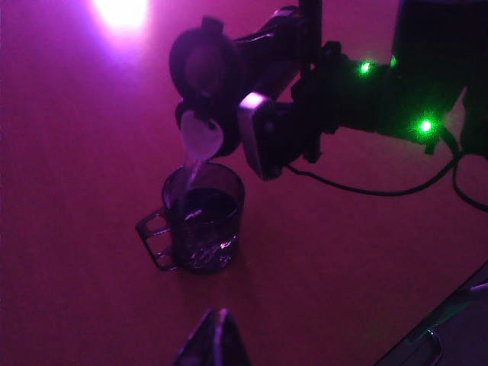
- the cup lateral position vs fingertips: 36 mm to the left
- the cup depth from viewpoint: 347 mm
